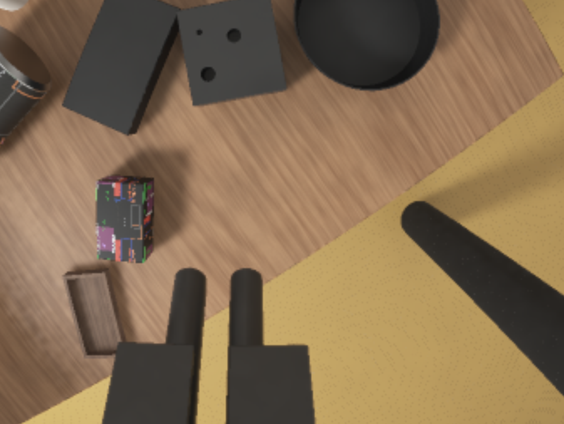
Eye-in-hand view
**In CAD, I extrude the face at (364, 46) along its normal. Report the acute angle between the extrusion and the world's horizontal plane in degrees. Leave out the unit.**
90

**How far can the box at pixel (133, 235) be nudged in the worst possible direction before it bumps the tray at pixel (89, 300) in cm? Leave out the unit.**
1.9

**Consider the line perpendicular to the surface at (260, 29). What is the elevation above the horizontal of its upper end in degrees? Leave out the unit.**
90

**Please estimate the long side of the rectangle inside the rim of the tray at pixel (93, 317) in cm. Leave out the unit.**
7.4

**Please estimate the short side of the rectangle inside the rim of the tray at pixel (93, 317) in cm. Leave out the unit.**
3.4

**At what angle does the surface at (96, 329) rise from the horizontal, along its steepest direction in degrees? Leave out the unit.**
0

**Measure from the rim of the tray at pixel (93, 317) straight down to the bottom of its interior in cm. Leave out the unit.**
0.8

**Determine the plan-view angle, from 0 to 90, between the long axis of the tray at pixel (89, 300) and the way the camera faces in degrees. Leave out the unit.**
2

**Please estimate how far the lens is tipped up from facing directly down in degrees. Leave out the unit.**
13

